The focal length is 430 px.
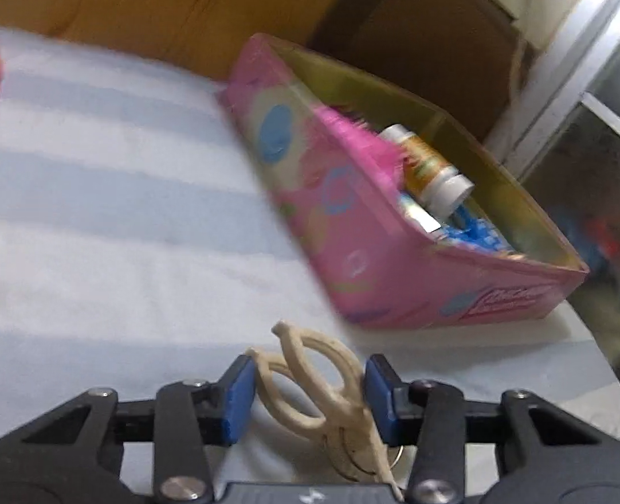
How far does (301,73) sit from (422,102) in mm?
172

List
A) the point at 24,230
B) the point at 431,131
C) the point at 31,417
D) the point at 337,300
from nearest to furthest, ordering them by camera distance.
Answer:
the point at 31,417, the point at 24,230, the point at 337,300, the point at 431,131

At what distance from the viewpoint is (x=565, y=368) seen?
35.3 centimetres

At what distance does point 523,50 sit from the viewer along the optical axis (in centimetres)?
57.3

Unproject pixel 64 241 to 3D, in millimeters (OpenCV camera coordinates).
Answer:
(-115, -6, 180)

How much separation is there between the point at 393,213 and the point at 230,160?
154 mm

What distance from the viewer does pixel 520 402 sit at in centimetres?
8.9

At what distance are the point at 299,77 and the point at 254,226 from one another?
23.9 centimetres

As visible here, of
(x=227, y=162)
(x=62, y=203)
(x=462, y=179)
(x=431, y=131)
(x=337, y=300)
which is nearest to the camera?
(x=62, y=203)

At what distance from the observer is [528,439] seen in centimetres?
7.1

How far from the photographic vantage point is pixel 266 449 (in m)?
0.152

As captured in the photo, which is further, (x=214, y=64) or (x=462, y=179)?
(x=214, y=64)

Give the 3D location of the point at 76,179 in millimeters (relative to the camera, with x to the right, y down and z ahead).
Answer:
(-131, -42, 216)

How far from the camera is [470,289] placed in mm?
261

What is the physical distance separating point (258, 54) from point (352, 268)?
0.701ft

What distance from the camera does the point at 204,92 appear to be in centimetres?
40.9

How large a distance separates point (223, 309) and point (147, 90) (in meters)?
0.248

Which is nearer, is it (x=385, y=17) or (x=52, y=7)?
(x=52, y=7)

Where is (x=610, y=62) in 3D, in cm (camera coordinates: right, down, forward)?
(50.6, -32.7, 54.8)

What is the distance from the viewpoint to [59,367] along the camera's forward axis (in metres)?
0.136

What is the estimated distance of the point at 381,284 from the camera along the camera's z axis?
223mm

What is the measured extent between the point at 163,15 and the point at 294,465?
431 millimetres

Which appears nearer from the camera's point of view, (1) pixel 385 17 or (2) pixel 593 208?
(1) pixel 385 17
